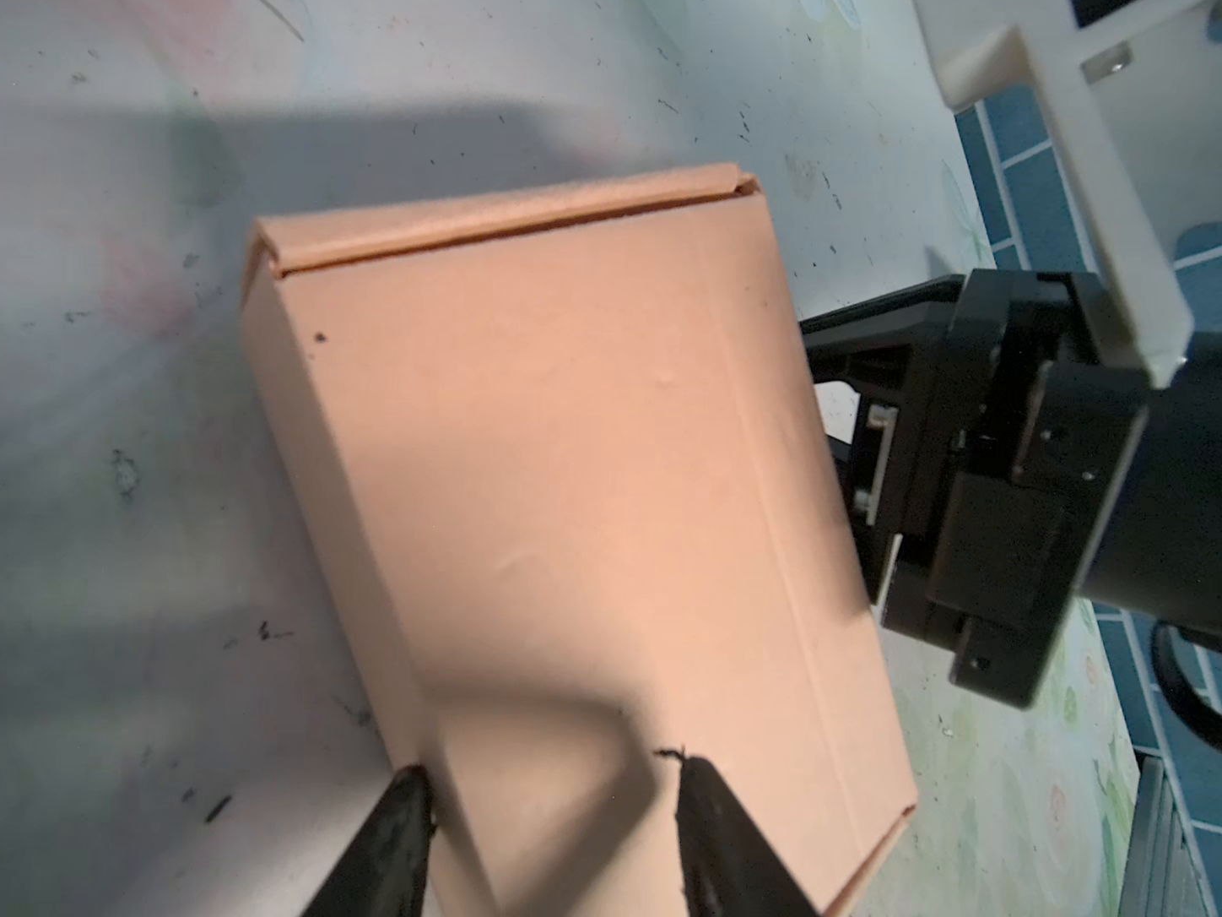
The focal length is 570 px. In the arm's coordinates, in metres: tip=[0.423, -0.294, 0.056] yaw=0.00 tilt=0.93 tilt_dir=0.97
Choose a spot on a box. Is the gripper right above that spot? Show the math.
Box: pixel (532, 370)
Going straight down, the gripper lands at: (546, 787)
Gap right in the image: about -0.010 m
Gap up in the image: about 0.063 m
Image right, in the arm's axes = (cos(yaw), sin(yaw)) = (cos(0.00), sin(0.00)) = (1.000, 0.000)
Image up, in the arm's axes = (-sin(yaw), cos(yaw)) = (0.000, 1.000)
Move = gap right * image right + gap up * image up = -0.010 * (1.000, 0.000) + 0.063 * (0.000, 1.000) = (-0.010, 0.063) m
New position = tip + move = (0.423, -0.294) + (-0.010, 0.063) = (0.413, -0.231) m
Distance to move = sqrt((-0.010)^2 + 0.063^2) = 0.064 m
Lined up (within 0.02 m)? 0.064 >= 0.02, so no
